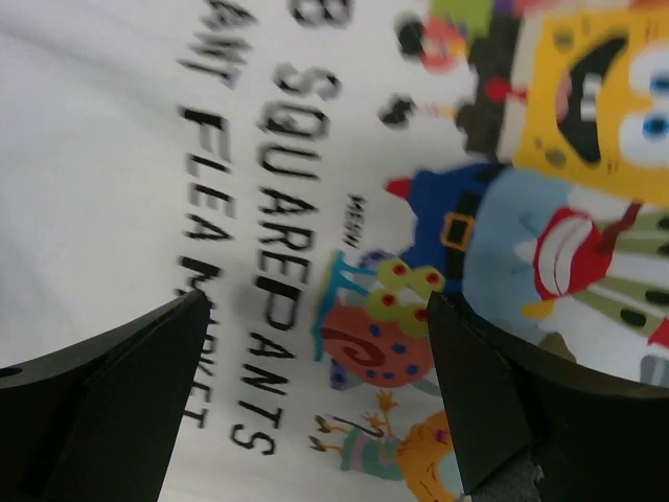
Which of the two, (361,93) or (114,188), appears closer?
(361,93)

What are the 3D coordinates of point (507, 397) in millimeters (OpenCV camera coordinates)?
(36, 29, 84)

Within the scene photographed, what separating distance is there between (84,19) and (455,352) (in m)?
0.182

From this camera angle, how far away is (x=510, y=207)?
13.4cm

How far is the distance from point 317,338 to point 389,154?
0.076 metres

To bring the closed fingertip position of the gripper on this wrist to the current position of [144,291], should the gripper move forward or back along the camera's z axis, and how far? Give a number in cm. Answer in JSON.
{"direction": "forward", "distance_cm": 3.0}

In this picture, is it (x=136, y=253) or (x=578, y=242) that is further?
(x=136, y=253)

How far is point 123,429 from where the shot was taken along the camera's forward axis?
0.091m

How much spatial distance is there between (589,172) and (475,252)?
0.042 m

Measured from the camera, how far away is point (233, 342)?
0.571 ft

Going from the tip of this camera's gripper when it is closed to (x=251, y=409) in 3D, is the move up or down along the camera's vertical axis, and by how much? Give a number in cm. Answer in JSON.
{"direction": "down", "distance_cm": 5.1}

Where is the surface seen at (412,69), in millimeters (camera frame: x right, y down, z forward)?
(25, -60, 131)

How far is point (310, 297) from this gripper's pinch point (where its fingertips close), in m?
0.011

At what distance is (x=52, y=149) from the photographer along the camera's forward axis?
0.579ft

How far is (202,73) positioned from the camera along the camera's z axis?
15.0 cm

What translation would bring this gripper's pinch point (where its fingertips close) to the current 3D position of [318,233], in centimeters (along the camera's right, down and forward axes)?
(0.0, -2.5, 0.2)

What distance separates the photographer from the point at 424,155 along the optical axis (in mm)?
136

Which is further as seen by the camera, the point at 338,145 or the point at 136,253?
the point at 136,253

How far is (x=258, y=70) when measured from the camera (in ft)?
0.472

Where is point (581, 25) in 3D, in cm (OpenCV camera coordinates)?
(7.2, -6.7, 11.8)

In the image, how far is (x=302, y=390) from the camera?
171mm

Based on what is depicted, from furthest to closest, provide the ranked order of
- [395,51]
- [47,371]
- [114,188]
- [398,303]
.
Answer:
[114,188] → [398,303] → [395,51] → [47,371]

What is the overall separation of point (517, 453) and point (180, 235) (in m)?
0.142

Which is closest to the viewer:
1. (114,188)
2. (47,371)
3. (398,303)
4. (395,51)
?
(47,371)

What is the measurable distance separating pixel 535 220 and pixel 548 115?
0.107ft

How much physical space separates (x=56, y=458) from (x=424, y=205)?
0.118 metres

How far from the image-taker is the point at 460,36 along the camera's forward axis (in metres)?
0.126
